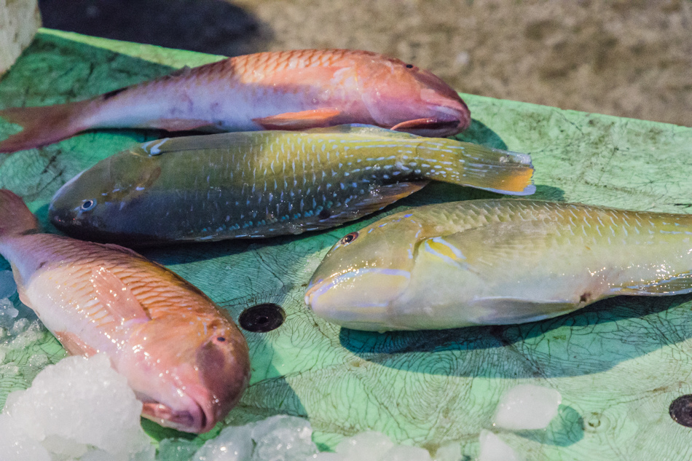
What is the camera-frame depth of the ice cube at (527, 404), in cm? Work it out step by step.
Edge pixels: (496, 407), (558, 407)
Physical size across the line of sight ≈ 3.9 cm
Apparent size = 558 - 496 = 62 px
Focal length ≈ 1530 px
Depth = focal length · physical size / apparent size = 1530 · 3.9 / 62 = 96.2 cm
